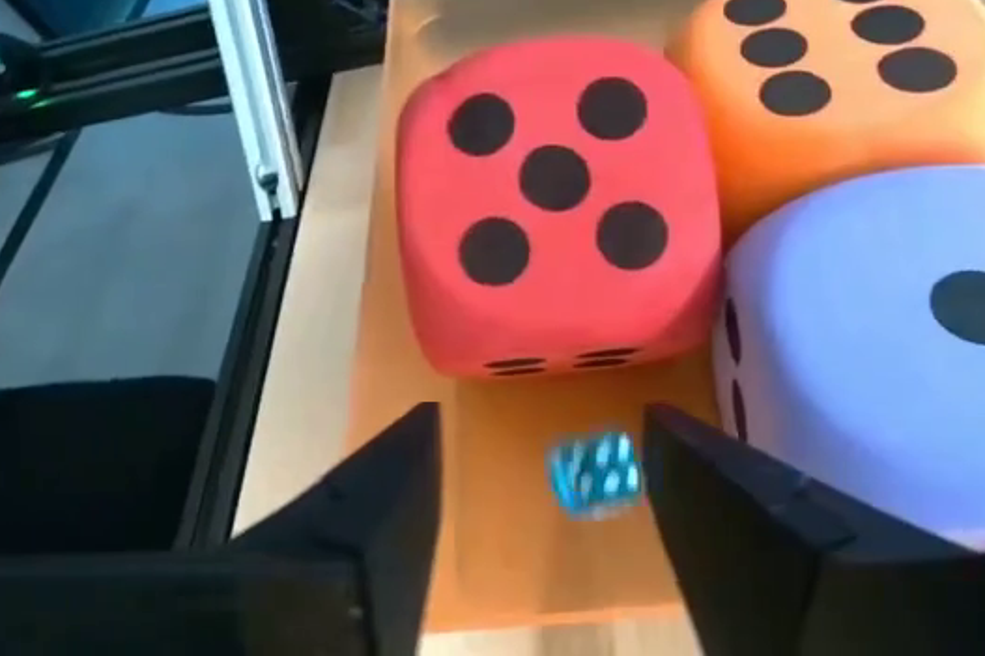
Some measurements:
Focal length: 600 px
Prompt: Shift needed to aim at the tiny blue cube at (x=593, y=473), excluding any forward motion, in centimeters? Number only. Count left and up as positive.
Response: (-1.0, -2.1)

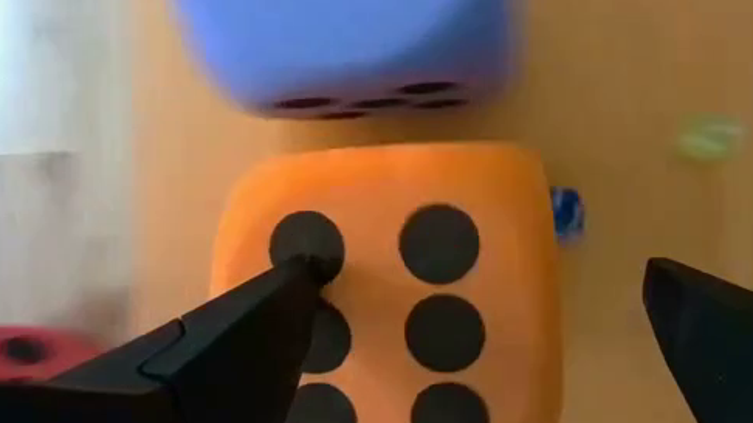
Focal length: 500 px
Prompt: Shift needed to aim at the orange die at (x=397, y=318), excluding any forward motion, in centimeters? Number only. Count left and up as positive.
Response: (1.7, -0.3)

